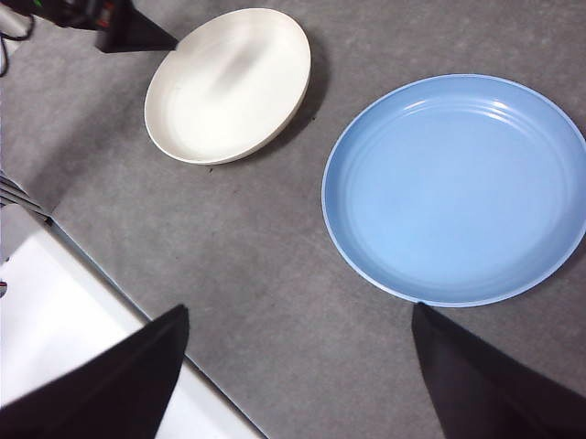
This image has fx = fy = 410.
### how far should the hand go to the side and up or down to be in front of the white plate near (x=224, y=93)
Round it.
Left: 9 cm, then up: 3 cm

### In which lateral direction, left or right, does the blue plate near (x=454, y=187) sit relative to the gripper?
Right

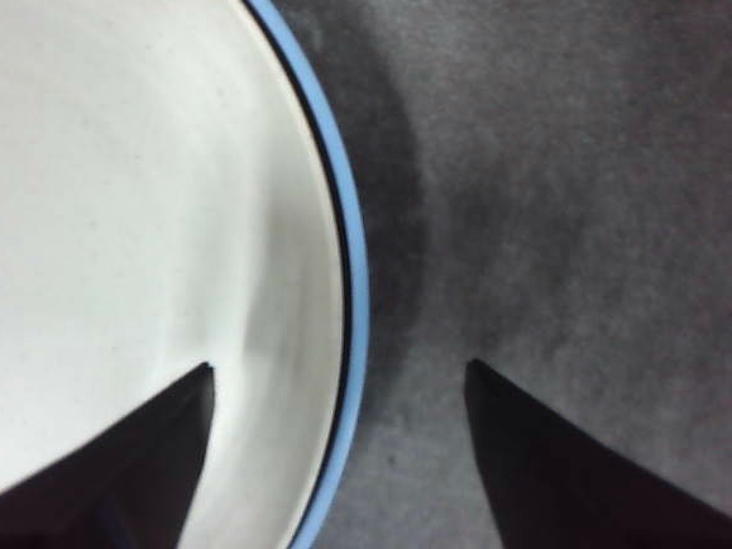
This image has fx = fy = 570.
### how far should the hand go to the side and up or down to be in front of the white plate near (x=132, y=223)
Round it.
Left: 5 cm, then up: 2 cm

